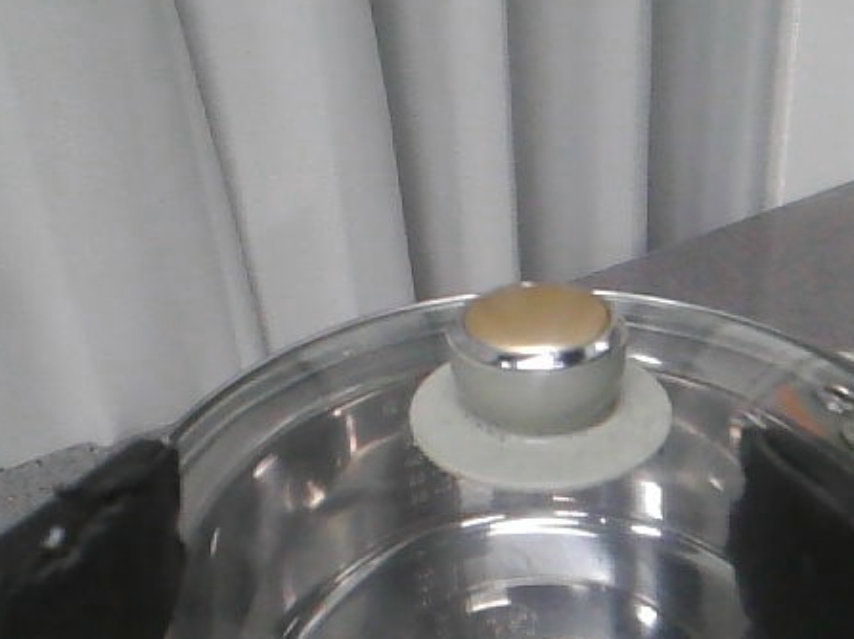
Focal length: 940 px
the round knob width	42 mm
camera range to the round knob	220 mm
